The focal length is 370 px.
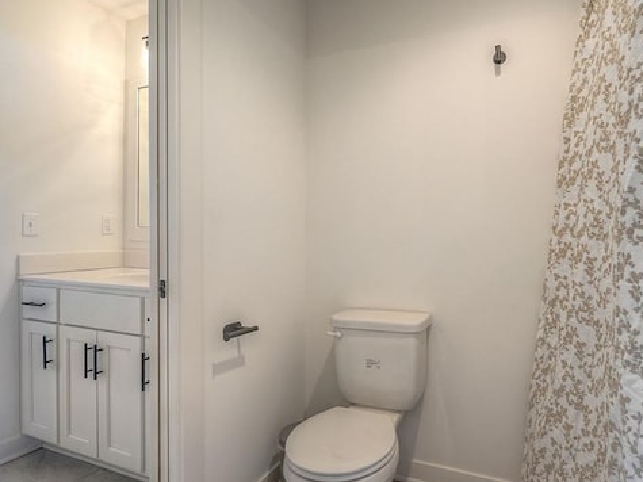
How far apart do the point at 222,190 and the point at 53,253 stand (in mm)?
1281

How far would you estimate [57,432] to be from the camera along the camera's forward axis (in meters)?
1.85

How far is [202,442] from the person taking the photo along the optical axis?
1.32 metres

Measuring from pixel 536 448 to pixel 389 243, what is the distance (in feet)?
3.32

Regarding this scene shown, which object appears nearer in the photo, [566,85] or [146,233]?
[566,85]

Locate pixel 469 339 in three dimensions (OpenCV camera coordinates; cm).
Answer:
(66, 44, 157)

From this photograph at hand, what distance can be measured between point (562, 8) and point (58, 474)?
2998mm

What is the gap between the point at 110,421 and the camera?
66.2 inches

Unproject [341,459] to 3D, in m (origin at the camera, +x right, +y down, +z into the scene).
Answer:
(0.07, 0.70, 1.16)

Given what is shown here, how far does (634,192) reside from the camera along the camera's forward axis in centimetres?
76

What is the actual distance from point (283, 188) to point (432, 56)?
912 millimetres

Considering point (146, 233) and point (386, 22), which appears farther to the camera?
point (146, 233)

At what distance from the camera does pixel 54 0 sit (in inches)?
84.1

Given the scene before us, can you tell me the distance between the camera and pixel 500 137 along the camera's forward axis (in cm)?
150

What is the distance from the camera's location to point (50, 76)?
213 centimetres

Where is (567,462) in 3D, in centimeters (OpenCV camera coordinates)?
(81, 72, 111)

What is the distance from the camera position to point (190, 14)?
4.18 feet

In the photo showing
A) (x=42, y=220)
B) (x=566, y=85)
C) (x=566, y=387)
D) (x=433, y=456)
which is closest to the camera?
(x=566, y=387)

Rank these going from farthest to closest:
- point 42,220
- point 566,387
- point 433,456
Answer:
point 42,220, point 433,456, point 566,387

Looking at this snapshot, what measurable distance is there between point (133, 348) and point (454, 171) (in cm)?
158

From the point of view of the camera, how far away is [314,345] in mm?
1931

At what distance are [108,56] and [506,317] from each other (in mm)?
2608

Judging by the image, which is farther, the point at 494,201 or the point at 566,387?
the point at 494,201
